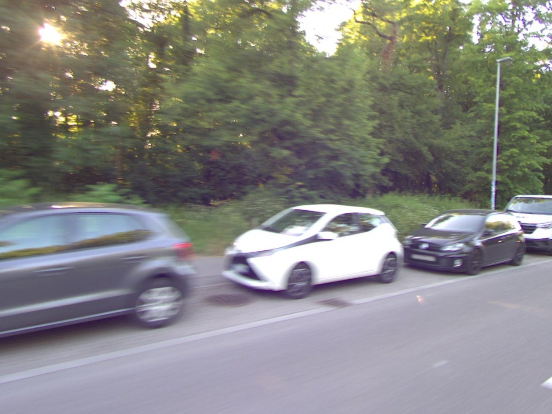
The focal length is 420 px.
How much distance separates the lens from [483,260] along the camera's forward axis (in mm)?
9473

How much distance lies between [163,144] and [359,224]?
1590 centimetres

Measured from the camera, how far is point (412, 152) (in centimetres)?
2262

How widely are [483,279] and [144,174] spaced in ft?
53.7

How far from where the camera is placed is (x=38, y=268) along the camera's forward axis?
14.2 ft

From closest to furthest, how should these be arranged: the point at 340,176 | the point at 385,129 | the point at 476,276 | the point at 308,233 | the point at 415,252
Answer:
1. the point at 308,233
2. the point at 476,276
3. the point at 415,252
4. the point at 340,176
5. the point at 385,129

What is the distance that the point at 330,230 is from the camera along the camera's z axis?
324 inches

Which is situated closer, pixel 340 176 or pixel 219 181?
pixel 340 176

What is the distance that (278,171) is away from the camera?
12.7 m

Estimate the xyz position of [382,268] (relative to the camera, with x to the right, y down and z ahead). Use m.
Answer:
(2.08, 1.16, 8.07)

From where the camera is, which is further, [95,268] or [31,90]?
[31,90]

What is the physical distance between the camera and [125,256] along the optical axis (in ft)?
15.9

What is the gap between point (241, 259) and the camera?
280 inches

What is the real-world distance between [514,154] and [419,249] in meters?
15.7

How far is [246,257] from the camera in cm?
689

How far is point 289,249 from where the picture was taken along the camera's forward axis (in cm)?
674

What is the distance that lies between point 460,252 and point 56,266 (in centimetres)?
790

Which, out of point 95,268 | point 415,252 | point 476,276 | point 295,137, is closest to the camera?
point 95,268

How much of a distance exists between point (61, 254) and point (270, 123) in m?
7.77

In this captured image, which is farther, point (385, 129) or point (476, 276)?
point (385, 129)

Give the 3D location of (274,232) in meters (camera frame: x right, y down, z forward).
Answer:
(-0.02, 0.43, 7.19)

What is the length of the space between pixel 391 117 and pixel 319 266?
14263mm

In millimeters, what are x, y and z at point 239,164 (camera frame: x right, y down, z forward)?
(-1848, -2086, 21514)
